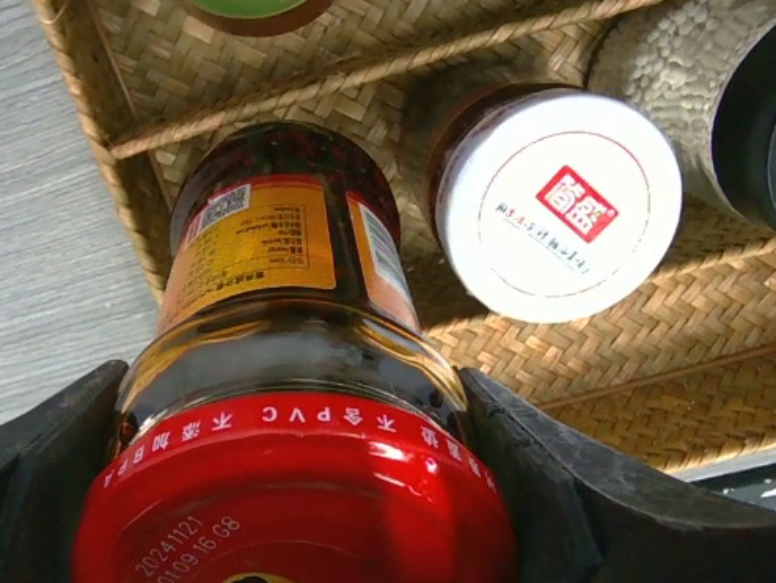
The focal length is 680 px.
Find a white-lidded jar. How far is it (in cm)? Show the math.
Pixel: (547, 167)
Edges: (509, 316), (558, 85)
Span in pixels = √((558 − 509)² + (316 − 85)²) = 236 px
Real span ≈ 6.0 cm
Distance from the camera = focal length × real span ÷ span in pixels = 680 × 6.0 ÷ 236 = 17.3 cm
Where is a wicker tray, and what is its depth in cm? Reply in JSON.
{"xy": [768, 348], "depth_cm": 29.5}
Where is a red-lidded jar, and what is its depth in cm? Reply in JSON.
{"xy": [292, 542], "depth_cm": 8.7}
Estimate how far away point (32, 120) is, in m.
0.258
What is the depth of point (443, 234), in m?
0.180
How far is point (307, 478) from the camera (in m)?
0.083
